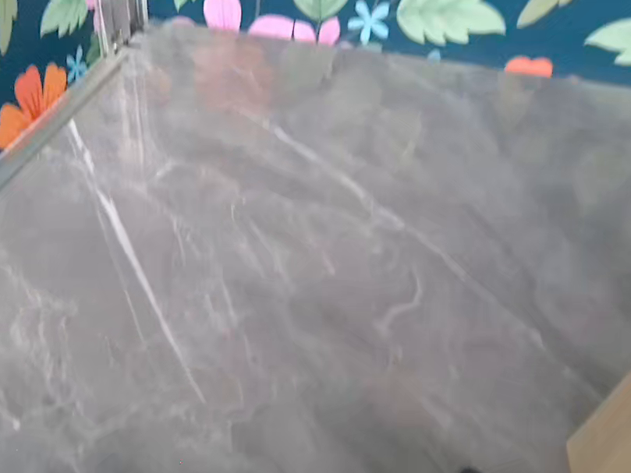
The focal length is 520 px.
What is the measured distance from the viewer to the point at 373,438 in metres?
0.20

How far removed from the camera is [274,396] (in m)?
0.21

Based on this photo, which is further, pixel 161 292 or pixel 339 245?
pixel 339 245

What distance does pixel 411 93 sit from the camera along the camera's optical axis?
38.8cm

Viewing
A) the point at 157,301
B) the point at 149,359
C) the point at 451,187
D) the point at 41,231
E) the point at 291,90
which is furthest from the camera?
the point at 291,90

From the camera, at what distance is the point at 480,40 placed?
0.45m

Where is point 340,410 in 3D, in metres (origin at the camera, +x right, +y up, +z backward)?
(0.007, -0.061, -0.208)

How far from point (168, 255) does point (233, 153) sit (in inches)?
3.52

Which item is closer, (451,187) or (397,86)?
(451,187)

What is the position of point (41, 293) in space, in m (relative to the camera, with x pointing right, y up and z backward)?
(-0.127, -0.025, -0.223)

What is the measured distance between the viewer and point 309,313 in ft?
0.78

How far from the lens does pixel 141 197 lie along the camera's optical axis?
278 millimetres

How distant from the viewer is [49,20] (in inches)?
14.37

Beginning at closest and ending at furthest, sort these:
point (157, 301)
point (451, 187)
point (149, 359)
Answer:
point (149, 359)
point (157, 301)
point (451, 187)

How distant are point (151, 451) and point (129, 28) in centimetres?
39.4

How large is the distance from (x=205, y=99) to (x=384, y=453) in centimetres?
25.0

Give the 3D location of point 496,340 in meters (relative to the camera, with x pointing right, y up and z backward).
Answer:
(0.072, -0.040, -0.243)

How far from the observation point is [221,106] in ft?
1.16

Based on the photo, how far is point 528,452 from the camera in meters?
0.21

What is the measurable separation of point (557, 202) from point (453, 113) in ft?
0.30

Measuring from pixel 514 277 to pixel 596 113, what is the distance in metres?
0.19

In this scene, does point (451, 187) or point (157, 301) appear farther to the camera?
point (451, 187)

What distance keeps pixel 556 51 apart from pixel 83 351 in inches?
15.81
